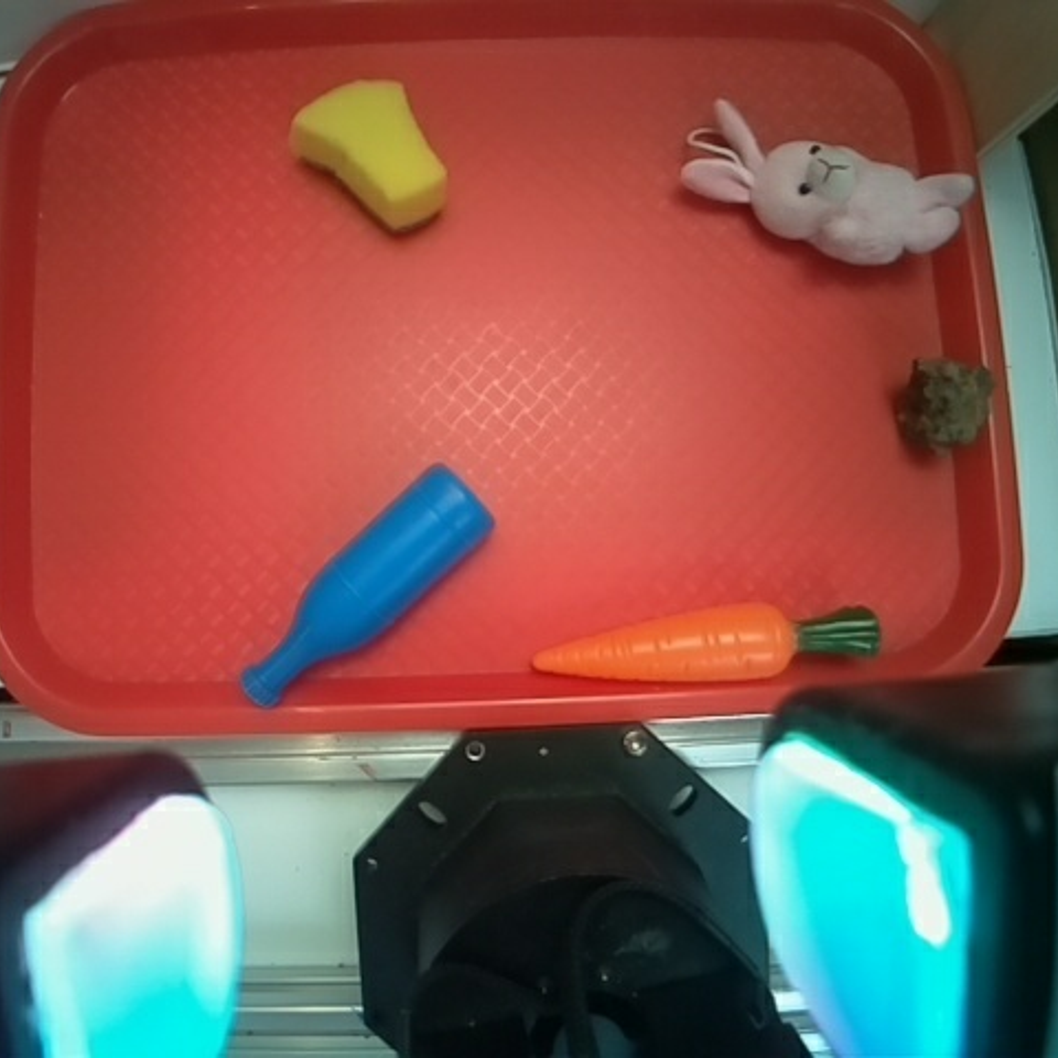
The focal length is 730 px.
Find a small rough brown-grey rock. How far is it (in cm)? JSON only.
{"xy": [948, 402], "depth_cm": 26.8}
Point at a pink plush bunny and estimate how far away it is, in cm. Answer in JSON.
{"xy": [834, 197], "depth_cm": 27.6}
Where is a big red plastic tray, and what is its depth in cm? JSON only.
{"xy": [164, 441], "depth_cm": 29.0}
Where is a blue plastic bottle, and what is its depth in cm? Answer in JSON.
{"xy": [371, 578], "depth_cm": 26.0}
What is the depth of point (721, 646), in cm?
26.6
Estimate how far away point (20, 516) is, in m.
0.28
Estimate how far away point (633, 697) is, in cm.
27.1
